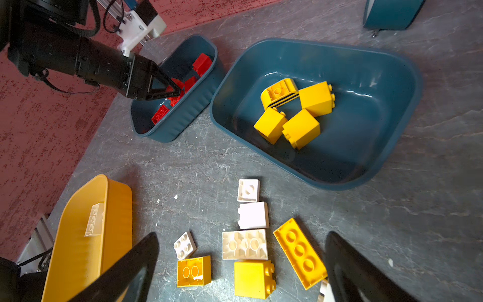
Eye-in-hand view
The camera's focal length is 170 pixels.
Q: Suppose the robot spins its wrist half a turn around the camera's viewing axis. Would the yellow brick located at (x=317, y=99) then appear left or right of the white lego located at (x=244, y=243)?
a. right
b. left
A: b
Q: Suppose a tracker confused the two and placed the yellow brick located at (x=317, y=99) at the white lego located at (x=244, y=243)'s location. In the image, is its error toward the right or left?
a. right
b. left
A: b
